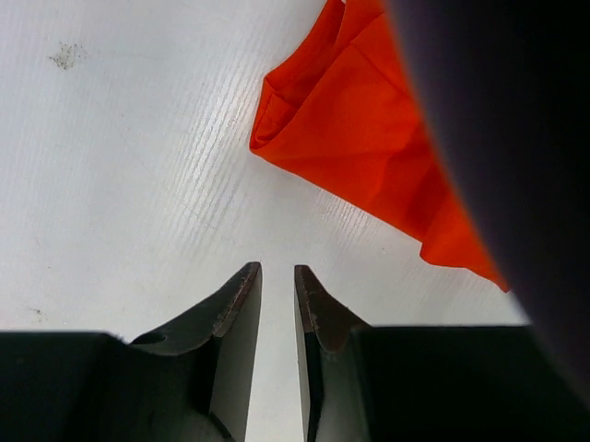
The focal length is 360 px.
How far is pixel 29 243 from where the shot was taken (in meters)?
0.27

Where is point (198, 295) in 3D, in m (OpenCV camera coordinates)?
(-0.074, 0.055, 0.287)

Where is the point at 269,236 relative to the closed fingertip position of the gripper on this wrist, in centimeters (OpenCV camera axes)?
(-1.1, -1.0, 12.5)

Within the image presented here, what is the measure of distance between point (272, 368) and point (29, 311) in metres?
0.20

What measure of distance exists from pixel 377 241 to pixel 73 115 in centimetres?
23.4

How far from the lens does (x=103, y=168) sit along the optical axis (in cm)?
25.2

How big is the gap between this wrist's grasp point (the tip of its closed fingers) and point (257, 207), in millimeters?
123

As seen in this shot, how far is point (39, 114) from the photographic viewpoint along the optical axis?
0.781ft

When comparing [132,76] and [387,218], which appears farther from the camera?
[387,218]

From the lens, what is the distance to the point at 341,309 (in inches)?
3.69

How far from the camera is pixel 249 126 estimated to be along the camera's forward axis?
0.813 ft

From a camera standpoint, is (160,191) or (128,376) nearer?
(128,376)

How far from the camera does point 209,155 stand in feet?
0.83

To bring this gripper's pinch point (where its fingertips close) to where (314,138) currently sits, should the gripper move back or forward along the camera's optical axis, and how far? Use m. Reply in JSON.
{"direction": "forward", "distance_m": 0.090}

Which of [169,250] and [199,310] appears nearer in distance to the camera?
[199,310]

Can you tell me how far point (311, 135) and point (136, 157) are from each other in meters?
0.12

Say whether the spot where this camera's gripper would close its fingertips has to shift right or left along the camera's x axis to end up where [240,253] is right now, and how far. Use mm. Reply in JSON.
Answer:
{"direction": "left", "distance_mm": 34}

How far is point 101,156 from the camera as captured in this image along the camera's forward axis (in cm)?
24.9

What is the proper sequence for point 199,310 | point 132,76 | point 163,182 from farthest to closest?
point 163,182, point 132,76, point 199,310

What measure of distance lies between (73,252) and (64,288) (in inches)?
1.29

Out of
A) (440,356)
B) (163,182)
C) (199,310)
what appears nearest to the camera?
(440,356)

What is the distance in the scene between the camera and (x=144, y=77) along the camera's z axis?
0.770 ft

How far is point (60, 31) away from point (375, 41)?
19.8cm

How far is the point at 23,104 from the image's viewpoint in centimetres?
23.6

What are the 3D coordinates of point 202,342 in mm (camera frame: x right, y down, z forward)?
(-17, 22, 68)

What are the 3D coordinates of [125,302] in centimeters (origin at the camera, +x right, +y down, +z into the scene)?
(-13.2, 6.1, 28.6)

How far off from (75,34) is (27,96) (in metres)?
0.05
